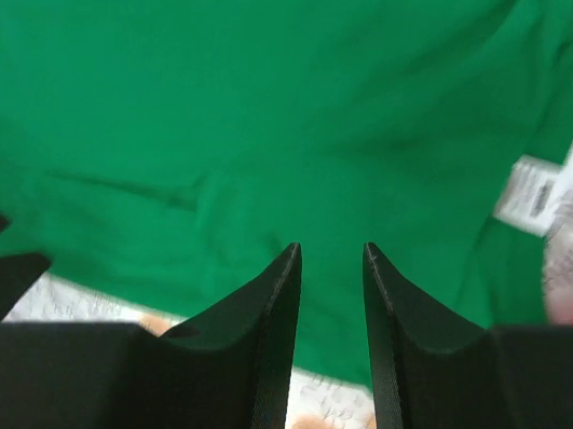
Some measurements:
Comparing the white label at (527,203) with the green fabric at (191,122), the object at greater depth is the green fabric.
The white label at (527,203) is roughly three centimetres across.
